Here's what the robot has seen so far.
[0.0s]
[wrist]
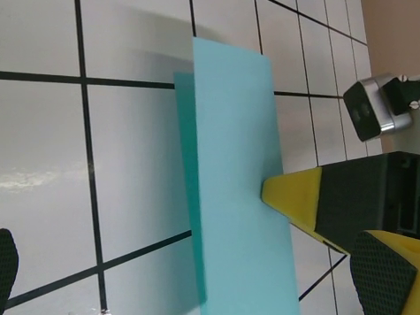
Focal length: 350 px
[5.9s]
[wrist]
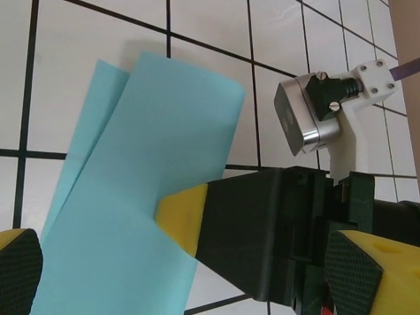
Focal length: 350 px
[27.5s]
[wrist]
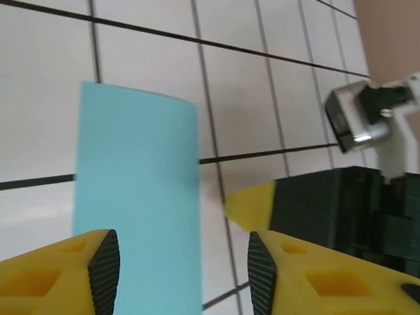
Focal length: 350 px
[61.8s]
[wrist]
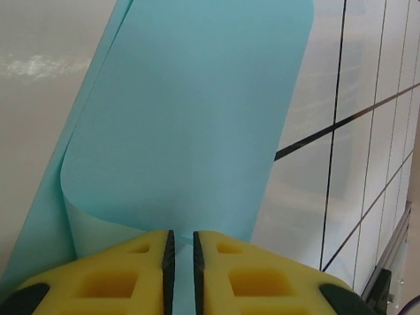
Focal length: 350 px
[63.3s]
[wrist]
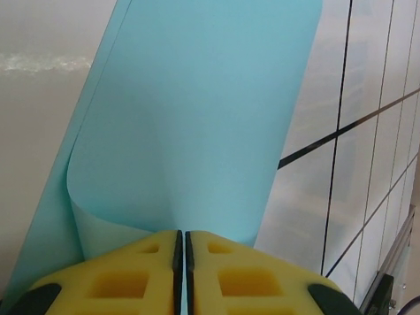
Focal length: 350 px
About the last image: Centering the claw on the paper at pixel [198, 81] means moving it 4 millimeters to the right and 38 millimeters up.
